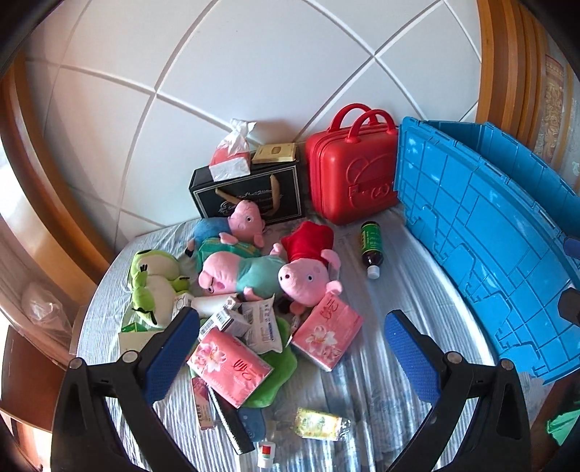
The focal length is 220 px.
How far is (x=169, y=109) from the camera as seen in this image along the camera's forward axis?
0.445m

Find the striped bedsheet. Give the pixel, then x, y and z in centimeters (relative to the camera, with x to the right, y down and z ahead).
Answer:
[363,363], at (13.4, 21.5, 35.2)

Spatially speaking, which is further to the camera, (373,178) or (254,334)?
(373,178)

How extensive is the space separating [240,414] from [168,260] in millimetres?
378

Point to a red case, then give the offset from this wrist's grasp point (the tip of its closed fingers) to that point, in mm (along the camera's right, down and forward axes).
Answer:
[352,174], offset (138, -192, 332)

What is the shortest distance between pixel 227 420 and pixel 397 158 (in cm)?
62.7

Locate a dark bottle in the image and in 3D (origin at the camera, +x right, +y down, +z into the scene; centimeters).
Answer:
(371, 249), at (18.0, 0.7, 47.1)

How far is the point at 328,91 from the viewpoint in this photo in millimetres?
491

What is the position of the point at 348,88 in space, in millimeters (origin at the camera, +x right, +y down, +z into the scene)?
(162, -434, 487)

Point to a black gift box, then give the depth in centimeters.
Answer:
(250, 192), 54.0 centimeters

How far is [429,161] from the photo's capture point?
0.338 metres

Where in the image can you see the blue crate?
(489, 232)

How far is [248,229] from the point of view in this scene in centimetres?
53.8

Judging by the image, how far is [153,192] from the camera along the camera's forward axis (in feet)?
2.003

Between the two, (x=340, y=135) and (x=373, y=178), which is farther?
(x=373, y=178)

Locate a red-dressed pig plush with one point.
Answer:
(308, 269)

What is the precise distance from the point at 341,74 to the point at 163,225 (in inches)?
29.52

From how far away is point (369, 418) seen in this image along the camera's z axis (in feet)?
0.917

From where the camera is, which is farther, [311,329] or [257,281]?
[257,281]

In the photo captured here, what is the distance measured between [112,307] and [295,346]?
0.564 metres

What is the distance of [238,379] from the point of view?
291 millimetres

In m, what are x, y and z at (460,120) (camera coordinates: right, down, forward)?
(0.654, -0.479, 0.561)

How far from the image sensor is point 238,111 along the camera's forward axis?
1.641ft
